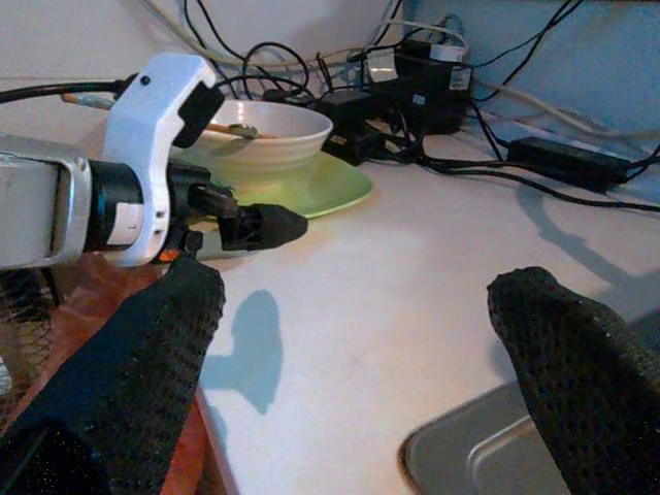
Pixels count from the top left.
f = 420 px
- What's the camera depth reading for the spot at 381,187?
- 18.1 inches
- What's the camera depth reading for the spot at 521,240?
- 14.6 inches
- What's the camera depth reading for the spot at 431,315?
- 10.7 inches
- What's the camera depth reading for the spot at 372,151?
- 20.6 inches
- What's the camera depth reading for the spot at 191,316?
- 3.2 inches
